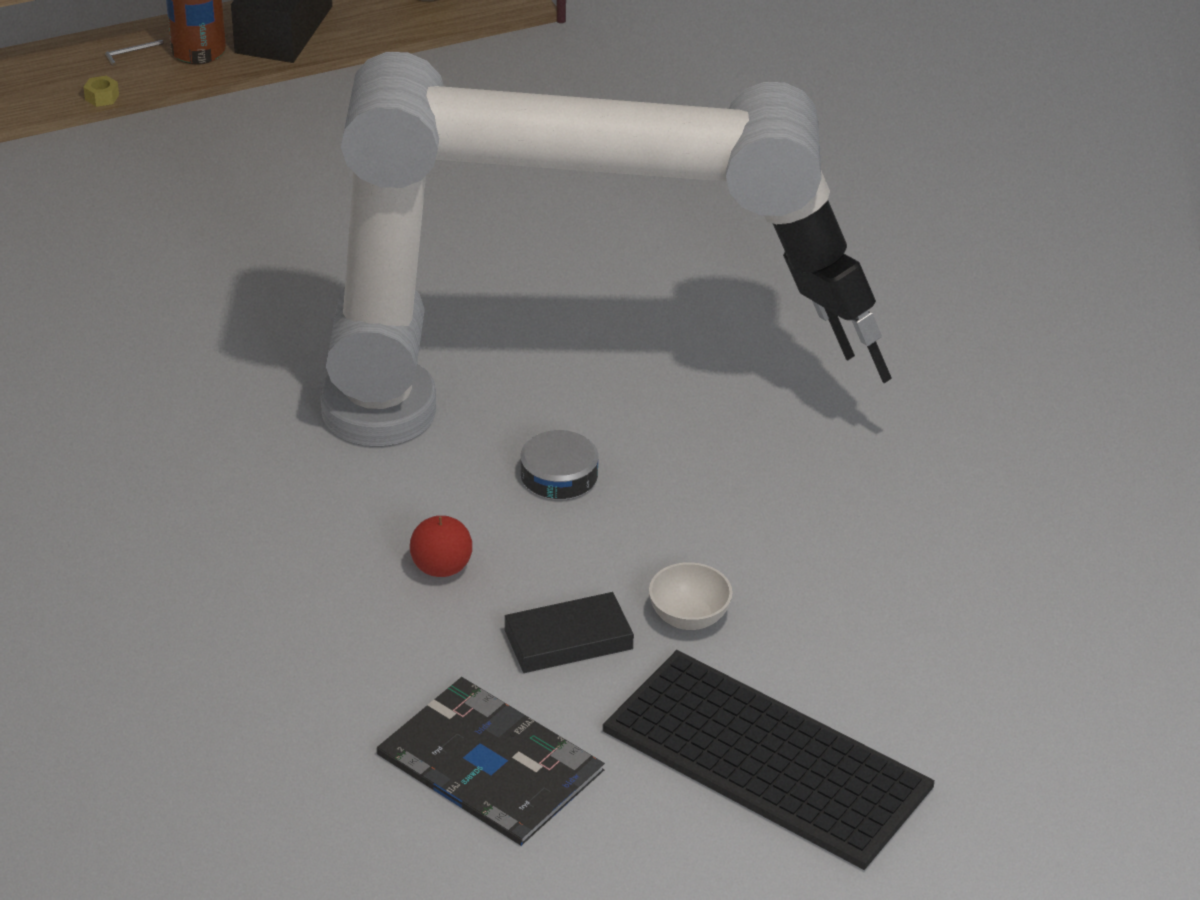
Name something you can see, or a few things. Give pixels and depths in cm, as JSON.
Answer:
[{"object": "keyboard", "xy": [770, 758], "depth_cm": 255.4}, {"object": "box", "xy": [568, 632], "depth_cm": 266.8}]

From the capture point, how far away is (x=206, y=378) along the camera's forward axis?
9.860 ft

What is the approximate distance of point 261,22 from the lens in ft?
11.368

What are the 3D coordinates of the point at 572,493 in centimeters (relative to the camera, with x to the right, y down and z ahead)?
(-3.0, 4.7, 284.9)

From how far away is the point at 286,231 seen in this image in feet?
10.587

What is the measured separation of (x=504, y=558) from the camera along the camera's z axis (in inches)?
109.62

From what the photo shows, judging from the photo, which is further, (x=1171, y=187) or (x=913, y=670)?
(x=1171, y=187)

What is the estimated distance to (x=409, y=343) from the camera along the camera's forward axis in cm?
285.0

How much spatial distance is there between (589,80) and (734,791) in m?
1.287

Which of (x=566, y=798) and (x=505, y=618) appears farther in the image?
(x=505, y=618)

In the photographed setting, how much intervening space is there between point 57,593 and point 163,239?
629 mm

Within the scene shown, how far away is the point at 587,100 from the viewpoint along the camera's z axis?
271.6cm

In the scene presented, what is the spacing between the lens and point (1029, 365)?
305.4 cm

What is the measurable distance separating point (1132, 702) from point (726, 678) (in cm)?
40.8

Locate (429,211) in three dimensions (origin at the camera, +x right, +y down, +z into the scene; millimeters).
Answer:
(-212, -296, 3265)

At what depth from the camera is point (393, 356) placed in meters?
2.846

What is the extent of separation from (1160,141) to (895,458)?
75.8 cm

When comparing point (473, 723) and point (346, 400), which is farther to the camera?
point (346, 400)
